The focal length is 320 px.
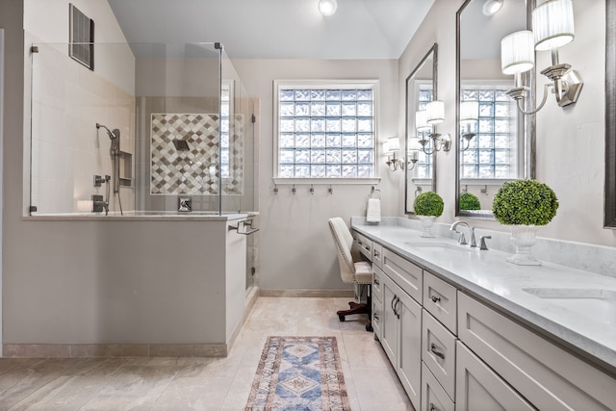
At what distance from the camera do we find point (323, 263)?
3576mm

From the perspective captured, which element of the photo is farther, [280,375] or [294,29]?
[294,29]

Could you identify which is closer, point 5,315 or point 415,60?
point 5,315

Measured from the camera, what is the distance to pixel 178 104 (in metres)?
2.79

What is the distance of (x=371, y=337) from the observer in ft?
8.09

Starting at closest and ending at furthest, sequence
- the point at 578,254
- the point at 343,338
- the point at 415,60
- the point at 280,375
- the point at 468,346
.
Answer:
the point at 468,346 → the point at 578,254 → the point at 280,375 → the point at 343,338 → the point at 415,60

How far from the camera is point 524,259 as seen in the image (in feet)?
4.17

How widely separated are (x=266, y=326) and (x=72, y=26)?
298cm

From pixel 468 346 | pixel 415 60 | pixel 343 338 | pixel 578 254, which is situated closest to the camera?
pixel 468 346

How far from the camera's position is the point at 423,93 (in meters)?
2.85

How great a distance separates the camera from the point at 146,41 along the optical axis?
3.44 metres

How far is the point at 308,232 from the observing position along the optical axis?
3578 millimetres

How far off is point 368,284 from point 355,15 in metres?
2.66

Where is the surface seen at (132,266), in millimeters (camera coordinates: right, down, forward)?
(-1187, 410, 2156)

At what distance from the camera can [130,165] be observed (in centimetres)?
271

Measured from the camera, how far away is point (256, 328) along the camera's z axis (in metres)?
2.64

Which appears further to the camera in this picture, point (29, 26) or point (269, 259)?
point (269, 259)

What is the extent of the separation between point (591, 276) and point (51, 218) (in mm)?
2890

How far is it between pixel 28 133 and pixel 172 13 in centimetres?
191

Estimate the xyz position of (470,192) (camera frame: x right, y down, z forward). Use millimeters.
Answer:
(1053, -81, 2072)

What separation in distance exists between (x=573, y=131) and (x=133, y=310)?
2593mm

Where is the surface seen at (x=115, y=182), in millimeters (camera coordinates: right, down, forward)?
(-1616, -193, 2672)

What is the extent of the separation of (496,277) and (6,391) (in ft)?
8.05
